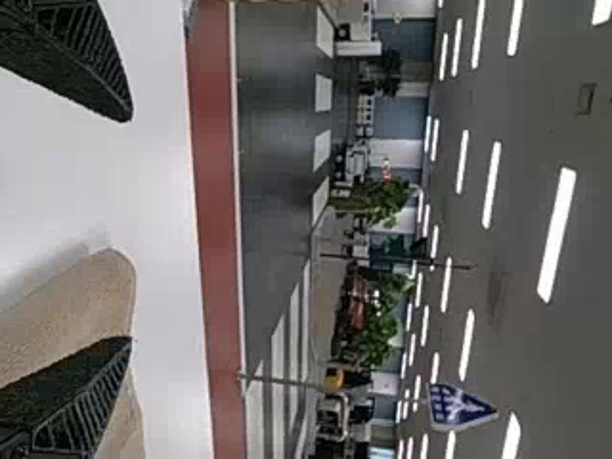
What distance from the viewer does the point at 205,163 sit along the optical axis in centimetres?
267.1

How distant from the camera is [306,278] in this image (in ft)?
21.47

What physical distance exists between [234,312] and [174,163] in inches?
123.08

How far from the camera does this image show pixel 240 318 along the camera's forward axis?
360.0 centimetres

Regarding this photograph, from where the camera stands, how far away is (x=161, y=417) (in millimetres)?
486

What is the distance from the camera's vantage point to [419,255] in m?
6.66

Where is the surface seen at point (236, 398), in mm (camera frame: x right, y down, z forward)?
(-627, 1520, 3702)

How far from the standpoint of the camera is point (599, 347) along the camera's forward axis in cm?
304.3

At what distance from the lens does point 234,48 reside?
2.93 m

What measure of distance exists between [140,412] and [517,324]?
5080 mm

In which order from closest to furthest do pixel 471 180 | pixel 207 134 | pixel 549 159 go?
pixel 207 134, pixel 549 159, pixel 471 180

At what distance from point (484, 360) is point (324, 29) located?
566.8 centimetres

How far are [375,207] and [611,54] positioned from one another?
5945 millimetres

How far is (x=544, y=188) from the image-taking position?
4.25 m

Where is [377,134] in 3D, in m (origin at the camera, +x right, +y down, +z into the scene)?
(2.407, -3.187, 13.973)

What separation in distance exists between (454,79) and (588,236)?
7.46 m

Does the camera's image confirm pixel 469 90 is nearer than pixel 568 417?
No

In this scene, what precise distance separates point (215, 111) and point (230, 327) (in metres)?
1.74

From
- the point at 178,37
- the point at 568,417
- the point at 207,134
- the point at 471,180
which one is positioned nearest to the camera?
the point at 178,37

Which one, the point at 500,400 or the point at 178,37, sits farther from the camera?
the point at 500,400

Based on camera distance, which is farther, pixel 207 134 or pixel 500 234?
pixel 500 234

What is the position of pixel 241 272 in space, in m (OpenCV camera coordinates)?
(-0.548, 0.368, 3.539)

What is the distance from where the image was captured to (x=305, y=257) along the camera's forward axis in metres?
6.37
